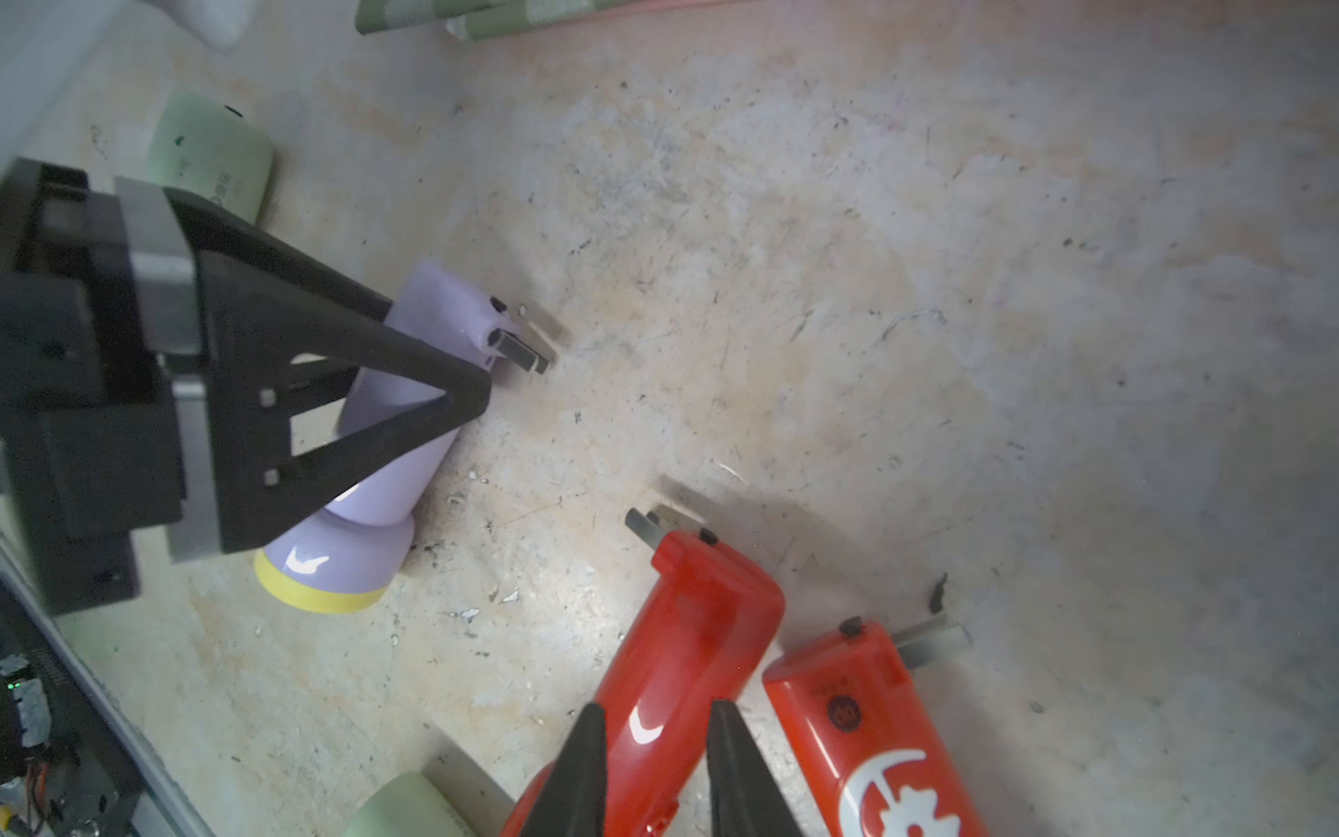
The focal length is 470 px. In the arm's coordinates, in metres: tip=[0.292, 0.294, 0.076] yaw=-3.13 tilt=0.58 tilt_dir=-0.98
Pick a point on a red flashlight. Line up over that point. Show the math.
Red flashlight: at (703, 615)
Where the gripper would land: (703, 654)
Gap right in the image ≈ 0.000 m
Gap up in the image ≈ 0.009 m
Image right, in the arm's axes = (cos(yaw), sin(yaw)) = (cos(-3.13), sin(-3.13)) = (-1.000, -0.012)
Image up, in the arm's axes = (-sin(yaw), cos(yaw)) = (0.012, -1.000)
Move = gap right × image right + gap up × image up = 0.000 × (-1.000, -0.012) + 0.009 × (0.012, -1.000) = (0.000, -0.009) m
Target = tip + move = (0.292, 0.294) + (0.000, -0.009) = (0.292, 0.285) m
Length of the move = √(0.000² + (-0.009)²) = 0.009 m
Lined up before the move (within 0.02 m)? 0.009 < 0.02, so yes
